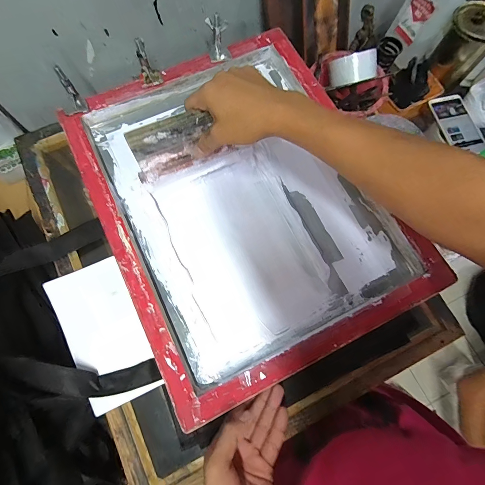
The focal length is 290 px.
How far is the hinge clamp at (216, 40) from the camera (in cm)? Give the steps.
Edge pixels: (214, 13), (221, 62)
Real size ≈ 8.1 cm
Apparent size = sqrt((221 - 214)^2 + (62 - 13)^2) = 49 px
Distance from the camera = focal length * real size / apparent size = 290 * 8.1 / 49 = 47.9 cm
